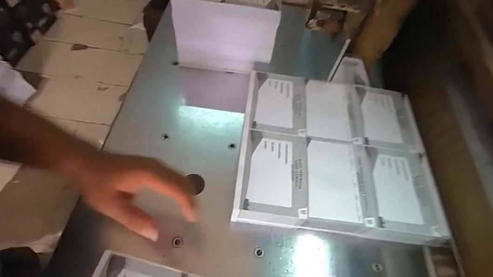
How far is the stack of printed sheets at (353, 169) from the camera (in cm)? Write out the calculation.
Opposite edges: (233, 197), (448, 225)
True size ≈ 41.4 cm
Apparent size = sqrt((448 - 233)^2 + (225 - 197)^2) = 217 px
Focal length ≈ 260 px
Distance from the camera = focal length * true size / apparent size = 260 * 41.4 / 217 = 49.6 cm
